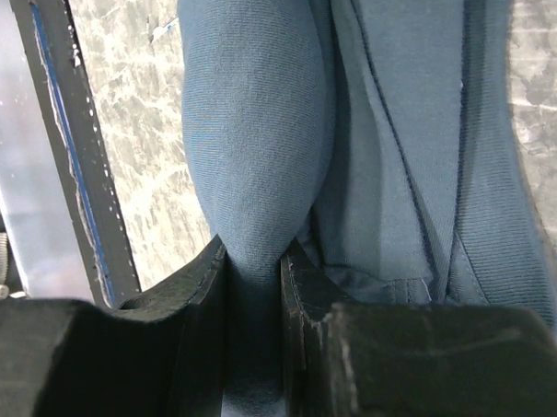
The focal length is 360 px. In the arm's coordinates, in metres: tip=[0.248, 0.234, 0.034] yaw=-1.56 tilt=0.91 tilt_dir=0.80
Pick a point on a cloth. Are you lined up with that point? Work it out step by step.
Cloth: pixel (347, 129)
Going straight down, the gripper lands at: (298, 221)
Gap right in the image ≈ 0.027 m
Gap up in the image ≈ 0.046 m
Image right, in the arm's axes = (cos(yaw), sin(yaw)) = (cos(-1.56), sin(-1.56)) = (0.011, -1.000)
Image up, in the arm's axes = (-sin(yaw), cos(yaw)) = (1.000, 0.011)
Move = gap right × image right + gap up × image up = 0.027 × (0.011, -1.000) + 0.046 × (1.000, 0.011) = (0.046, -0.026) m
New position = tip + move = (0.248, 0.234) + (0.046, -0.026) = (0.294, 0.208) m
Length of the move = √(0.046² + (-0.026)²) = 0.053 m
Lined up (within 0.02 m)? 0.053 ≥ 0.02, so no
